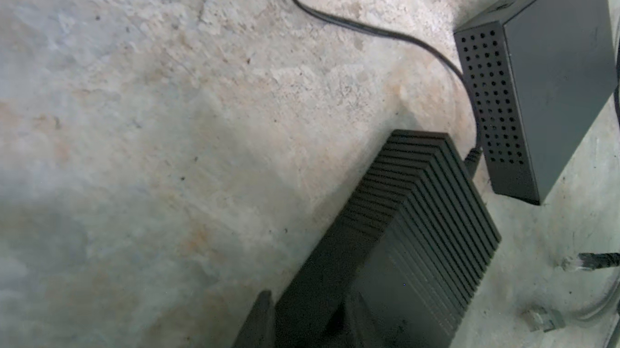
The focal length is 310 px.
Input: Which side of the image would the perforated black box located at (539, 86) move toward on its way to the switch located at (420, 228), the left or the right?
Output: Left
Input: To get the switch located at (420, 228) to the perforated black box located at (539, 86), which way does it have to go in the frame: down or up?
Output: Up
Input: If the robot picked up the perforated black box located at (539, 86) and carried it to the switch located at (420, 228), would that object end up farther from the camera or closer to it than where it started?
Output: Closer
